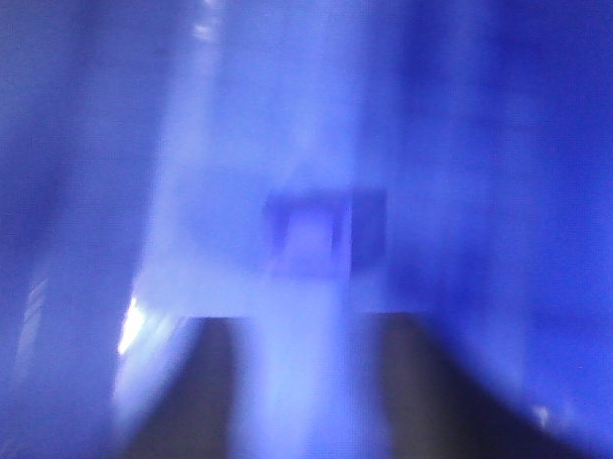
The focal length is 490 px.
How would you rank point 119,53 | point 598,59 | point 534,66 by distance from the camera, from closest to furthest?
point 598,59 → point 119,53 → point 534,66

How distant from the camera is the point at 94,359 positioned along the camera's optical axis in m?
0.300

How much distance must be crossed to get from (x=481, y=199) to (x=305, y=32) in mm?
173

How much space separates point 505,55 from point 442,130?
77 millimetres

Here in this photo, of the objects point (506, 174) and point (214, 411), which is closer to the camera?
point (214, 411)

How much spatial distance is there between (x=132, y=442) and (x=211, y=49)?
0.309m

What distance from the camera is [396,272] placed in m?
0.325

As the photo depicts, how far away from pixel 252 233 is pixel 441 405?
0.249 metres

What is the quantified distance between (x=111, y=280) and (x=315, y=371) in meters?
0.139

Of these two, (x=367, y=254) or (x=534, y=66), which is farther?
(x=534, y=66)

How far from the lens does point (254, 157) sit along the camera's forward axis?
0.329 meters

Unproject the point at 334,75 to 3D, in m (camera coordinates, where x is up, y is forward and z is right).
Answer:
(0.110, 0.343, 0.020)

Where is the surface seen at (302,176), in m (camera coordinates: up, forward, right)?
(0.036, 0.332, -0.003)

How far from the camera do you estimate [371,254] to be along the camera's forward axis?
12.83 inches

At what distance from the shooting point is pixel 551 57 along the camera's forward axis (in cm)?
34.1

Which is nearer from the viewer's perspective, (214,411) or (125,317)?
(214,411)

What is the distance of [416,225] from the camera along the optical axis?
0.332m

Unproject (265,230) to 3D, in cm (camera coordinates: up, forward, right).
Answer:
(0.0, 32.2, -2.7)

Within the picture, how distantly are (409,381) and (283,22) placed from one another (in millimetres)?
311

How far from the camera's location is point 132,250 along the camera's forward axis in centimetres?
30.9

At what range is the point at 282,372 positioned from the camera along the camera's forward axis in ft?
0.905

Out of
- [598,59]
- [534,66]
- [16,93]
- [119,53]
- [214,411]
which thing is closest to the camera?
[214,411]

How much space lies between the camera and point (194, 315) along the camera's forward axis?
0.307 m
